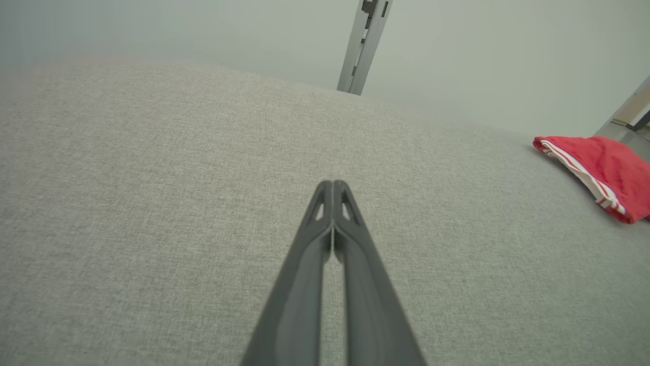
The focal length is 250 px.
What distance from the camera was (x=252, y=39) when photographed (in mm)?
620

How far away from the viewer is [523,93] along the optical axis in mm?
772

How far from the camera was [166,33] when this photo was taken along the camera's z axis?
59.1cm

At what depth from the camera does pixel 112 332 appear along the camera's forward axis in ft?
0.40

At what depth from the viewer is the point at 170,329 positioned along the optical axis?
0.13 meters

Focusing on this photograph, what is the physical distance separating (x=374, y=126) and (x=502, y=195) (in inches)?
6.80

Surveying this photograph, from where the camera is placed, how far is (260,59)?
2.135ft

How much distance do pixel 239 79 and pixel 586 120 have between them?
1.18 metres

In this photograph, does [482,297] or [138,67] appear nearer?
[482,297]

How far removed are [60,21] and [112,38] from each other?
0.12 meters

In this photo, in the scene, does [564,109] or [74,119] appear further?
[564,109]

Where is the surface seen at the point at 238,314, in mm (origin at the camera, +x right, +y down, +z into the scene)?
(-51, 82, 142)

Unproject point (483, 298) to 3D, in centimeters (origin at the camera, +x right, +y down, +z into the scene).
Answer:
(12.0, 9.4, 18.3)

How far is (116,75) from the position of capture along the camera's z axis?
0.974 ft

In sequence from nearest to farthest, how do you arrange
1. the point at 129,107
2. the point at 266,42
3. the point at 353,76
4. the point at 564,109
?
1. the point at 129,107
2. the point at 266,42
3. the point at 353,76
4. the point at 564,109

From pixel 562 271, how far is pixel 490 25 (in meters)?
0.68

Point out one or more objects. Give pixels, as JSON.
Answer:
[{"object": "garment", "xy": [605, 171]}]

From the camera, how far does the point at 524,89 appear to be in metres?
0.76
